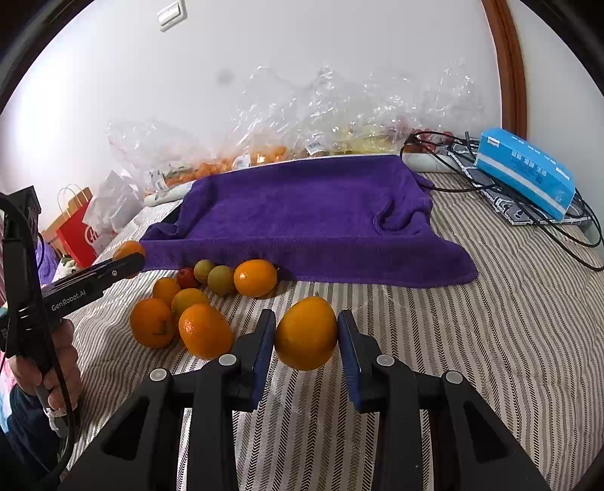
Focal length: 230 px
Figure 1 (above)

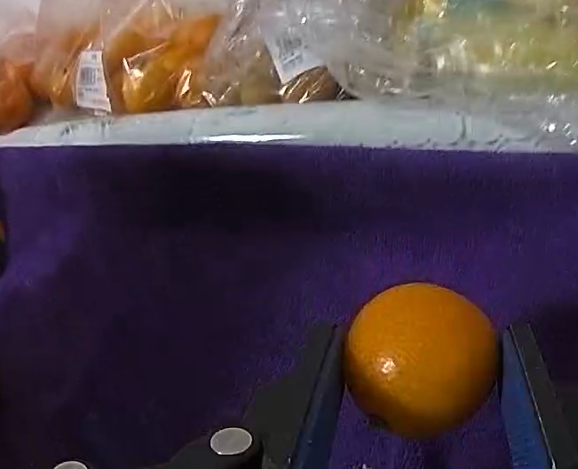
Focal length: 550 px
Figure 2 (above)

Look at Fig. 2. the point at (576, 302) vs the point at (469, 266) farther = the point at (469, 266)
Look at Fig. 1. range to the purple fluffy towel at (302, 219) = 27 cm
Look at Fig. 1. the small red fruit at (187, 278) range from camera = 21 cm
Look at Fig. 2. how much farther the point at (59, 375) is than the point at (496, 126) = 3 cm
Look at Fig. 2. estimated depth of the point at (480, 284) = 17 cm
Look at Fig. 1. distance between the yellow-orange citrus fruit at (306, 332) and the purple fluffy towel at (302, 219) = 18 cm
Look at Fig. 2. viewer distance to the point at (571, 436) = 7 cm
